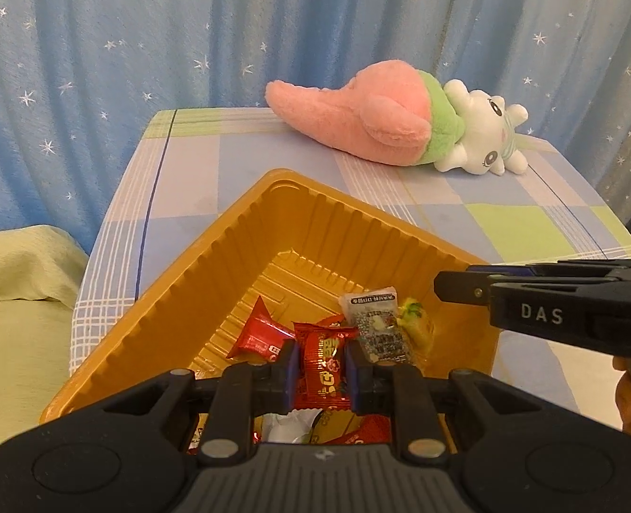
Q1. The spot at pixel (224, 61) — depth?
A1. Approx. 50.7 cm.

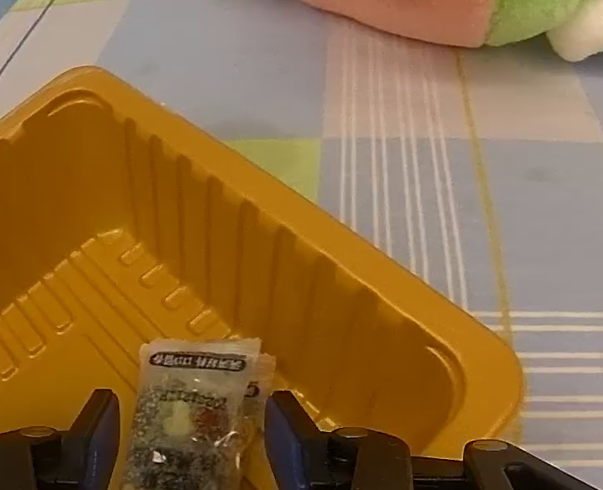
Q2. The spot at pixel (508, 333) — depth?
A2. Approx. 23.0 cm.

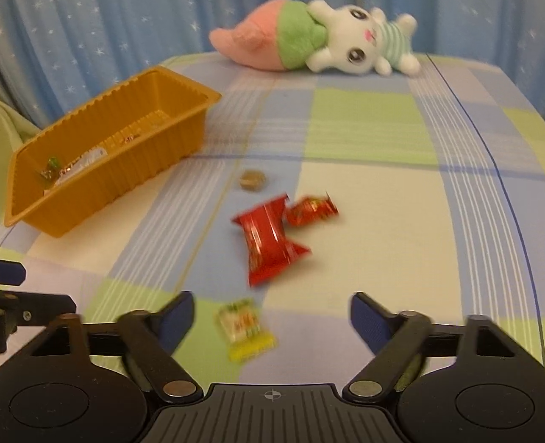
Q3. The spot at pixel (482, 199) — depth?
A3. Approx. 25.9 cm.

